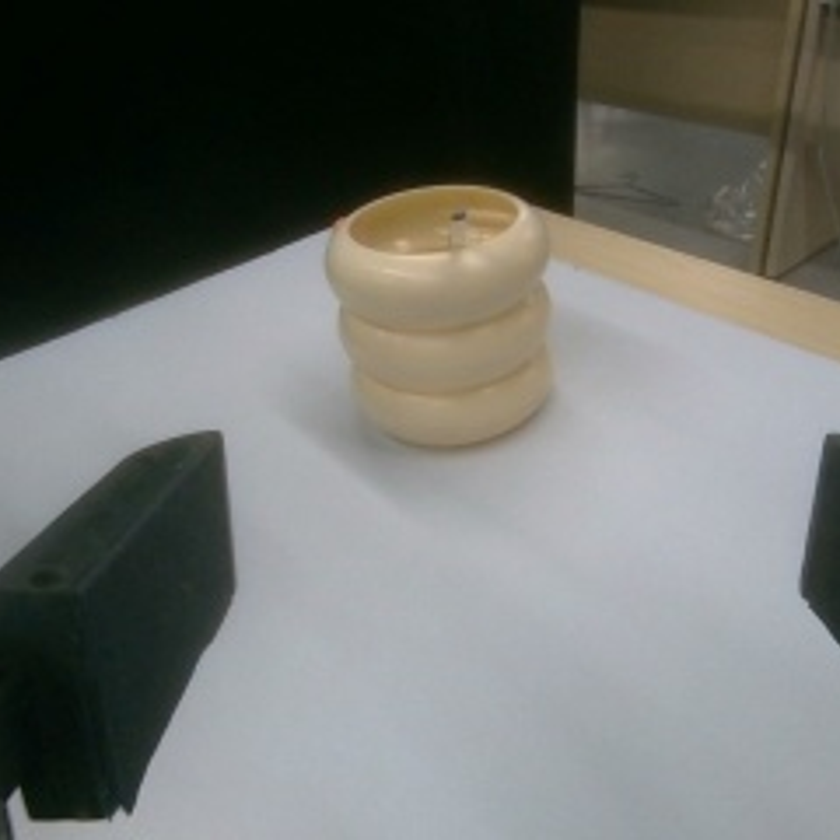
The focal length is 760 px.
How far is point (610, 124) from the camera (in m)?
2.655
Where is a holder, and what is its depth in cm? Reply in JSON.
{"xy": [446, 316], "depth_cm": 32.2}
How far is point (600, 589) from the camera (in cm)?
29.3
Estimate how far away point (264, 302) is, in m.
0.512
